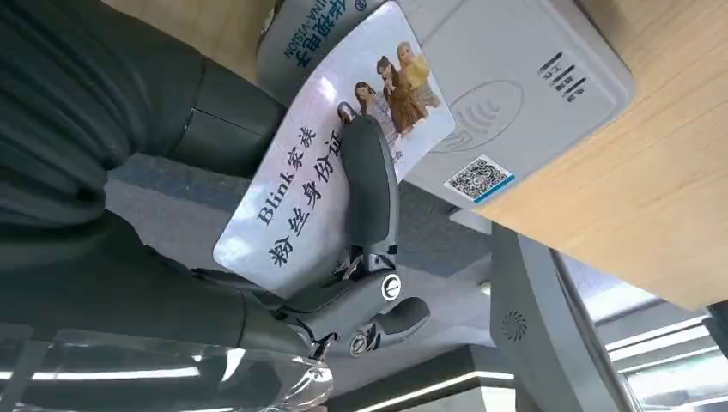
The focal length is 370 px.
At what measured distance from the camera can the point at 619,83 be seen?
0.118 metres

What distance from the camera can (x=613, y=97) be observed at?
0.121 m
